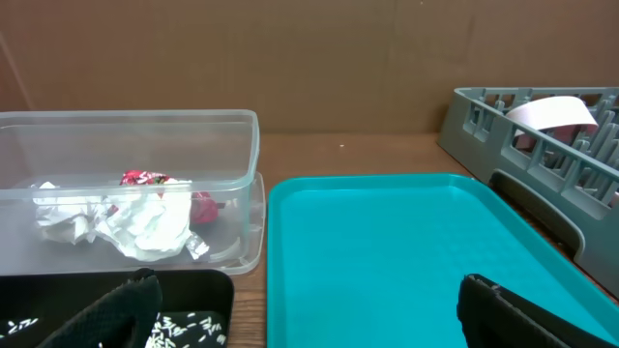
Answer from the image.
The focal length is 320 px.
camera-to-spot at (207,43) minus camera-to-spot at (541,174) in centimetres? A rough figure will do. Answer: 14 centimeters
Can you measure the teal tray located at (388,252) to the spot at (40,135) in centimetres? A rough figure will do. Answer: 45 centimeters
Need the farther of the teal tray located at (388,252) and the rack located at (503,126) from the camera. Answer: the rack
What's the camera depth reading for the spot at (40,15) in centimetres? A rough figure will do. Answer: 49 centimeters
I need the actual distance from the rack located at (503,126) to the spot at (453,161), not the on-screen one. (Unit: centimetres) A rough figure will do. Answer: 11 centimeters
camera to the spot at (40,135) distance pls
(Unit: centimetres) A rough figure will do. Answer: 39 centimeters
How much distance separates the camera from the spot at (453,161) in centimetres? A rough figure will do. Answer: 54 centimeters
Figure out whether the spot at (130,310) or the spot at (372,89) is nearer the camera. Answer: the spot at (130,310)
